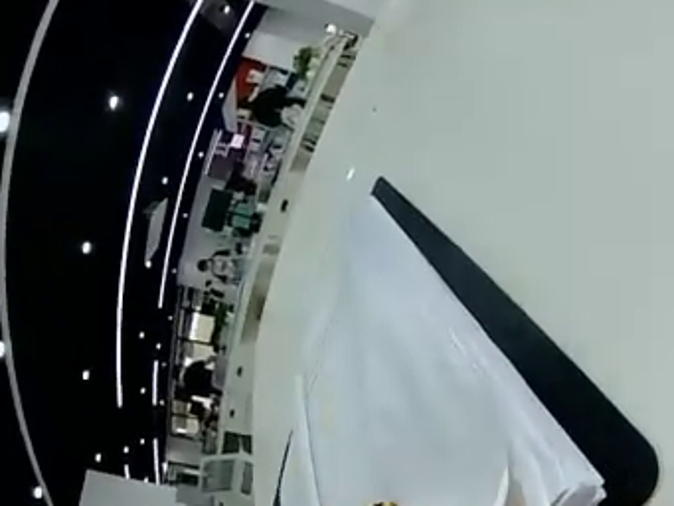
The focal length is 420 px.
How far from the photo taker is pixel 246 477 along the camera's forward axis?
301.3cm

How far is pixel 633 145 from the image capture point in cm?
10.3

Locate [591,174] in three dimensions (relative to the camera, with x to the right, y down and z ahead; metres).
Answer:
(0.080, -0.030, 0.117)

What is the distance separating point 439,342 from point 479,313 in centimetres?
2.1

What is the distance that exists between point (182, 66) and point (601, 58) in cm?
661.1

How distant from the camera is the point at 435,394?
15.3 cm

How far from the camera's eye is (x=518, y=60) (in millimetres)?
190

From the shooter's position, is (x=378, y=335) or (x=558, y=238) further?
(x=378, y=335)

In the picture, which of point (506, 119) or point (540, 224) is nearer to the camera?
point (540, 224)

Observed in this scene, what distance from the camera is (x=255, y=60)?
20.594 ft

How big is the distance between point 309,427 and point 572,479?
28.0 centimetres

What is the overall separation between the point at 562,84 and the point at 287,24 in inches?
280.51

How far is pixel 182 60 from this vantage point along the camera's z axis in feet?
18.032

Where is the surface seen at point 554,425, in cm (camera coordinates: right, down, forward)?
(5.9, 4.7, 9.6)

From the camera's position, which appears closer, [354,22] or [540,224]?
[540,224]

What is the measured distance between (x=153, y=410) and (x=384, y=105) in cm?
608.5

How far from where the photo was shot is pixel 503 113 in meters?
0.187

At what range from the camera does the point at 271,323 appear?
2.903 feet

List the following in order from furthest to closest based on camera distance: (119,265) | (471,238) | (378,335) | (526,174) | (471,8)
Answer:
(119,265), (471,8), (378,335), (471,238), (526,174)

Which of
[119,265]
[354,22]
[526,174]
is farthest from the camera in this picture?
[119,265]

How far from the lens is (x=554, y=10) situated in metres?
0.171

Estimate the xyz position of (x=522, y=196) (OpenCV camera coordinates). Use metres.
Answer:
(0.071, -0.025, 0.152)

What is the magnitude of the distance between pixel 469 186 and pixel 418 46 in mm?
281
